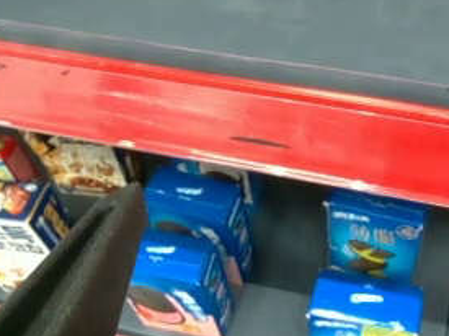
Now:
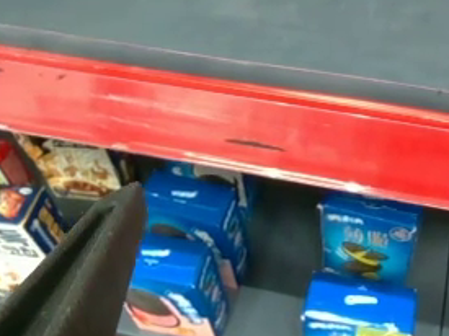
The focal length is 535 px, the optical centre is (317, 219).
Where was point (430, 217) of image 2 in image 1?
[436, 215]
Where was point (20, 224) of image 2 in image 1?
[25, 220]
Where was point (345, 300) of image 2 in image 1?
[351, 299]
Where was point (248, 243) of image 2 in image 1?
[254, 240]
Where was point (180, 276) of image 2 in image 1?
[185, 273]
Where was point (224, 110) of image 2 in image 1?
[229, 107]
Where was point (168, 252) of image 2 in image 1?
[174, 248]
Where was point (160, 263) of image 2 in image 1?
[165, 260]
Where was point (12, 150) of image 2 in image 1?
[18, 147]
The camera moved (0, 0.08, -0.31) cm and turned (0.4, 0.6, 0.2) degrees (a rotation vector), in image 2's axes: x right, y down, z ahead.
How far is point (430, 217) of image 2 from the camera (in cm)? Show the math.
Match in image 1: (436, 215)
Lens distortion: small
Without the rotation = (436, 215) rotated by (-0.4, -0.6, -0.2) degrees = (430, 218)
Parallax in y = 218 - 217 = 1 px, too small to triangulate
Depth by eye ≈ 67.3 cm
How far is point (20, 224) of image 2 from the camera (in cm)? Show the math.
Match in image 1: (25, 220)
Lens distortion: small
Without the rotation = (25, 220) rotated by (-0.4, -0.6, -0.2) degrees = (18, 225)
Parallax in x = 18 - 20 = -2 px, too small to triangulate
Depth by eye ≈ 50.4 cm
